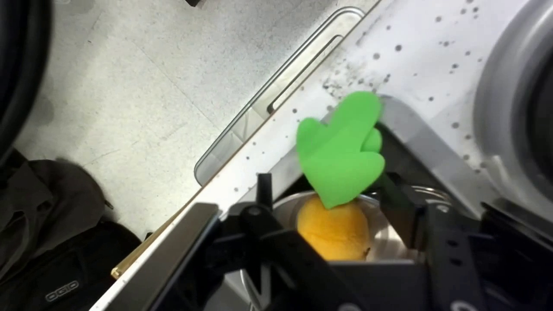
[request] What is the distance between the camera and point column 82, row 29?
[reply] 90.9 cm
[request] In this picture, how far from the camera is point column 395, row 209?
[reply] 13.7 cm
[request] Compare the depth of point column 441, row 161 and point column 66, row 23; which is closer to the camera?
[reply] point column 441, row 161
